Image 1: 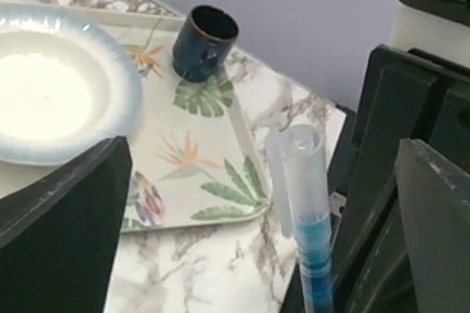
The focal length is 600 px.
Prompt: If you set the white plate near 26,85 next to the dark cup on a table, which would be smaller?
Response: The dark cup.

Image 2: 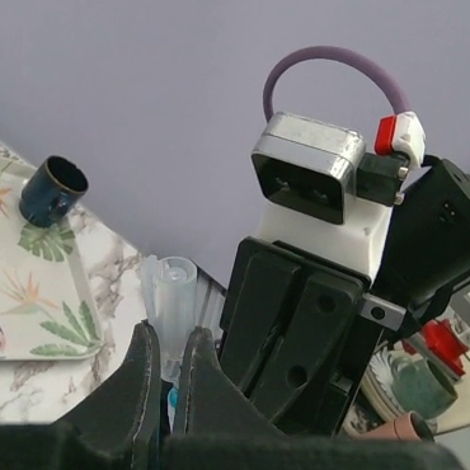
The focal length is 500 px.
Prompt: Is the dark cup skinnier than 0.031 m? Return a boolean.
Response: False

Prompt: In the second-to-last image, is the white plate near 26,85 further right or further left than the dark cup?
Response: Left.

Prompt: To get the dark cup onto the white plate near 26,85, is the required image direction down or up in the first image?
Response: Down.

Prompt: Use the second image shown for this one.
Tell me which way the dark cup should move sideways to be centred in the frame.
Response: Right.

